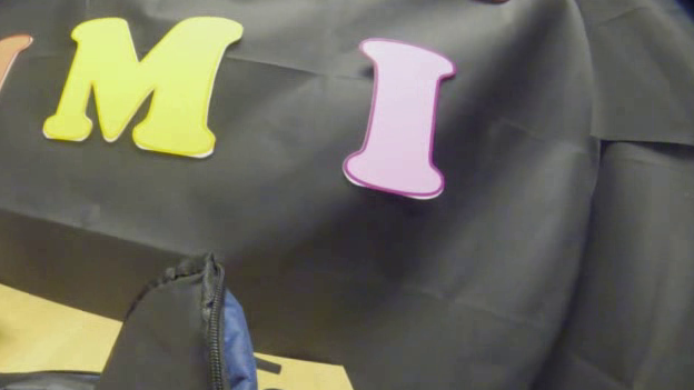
Looking through the camera, the black cloth wall at [532, 271] is about 59.7 centimeters away.
From where the picture was taken, the spot at [349, 191] is about 58.3 centimeters away.
The range from the camera to the spot at [149, 257] is 53.4 centimeters.
The distance between the lens and the spot at [440, 150] is 59.9 centimeters.
The z-distance from the camera to the spot at [385, 38] is 61.2 centimeters.
Between the black cloth wall at [532, 271] and the spot at [457, 259], the distance is 15.5 centimeters.
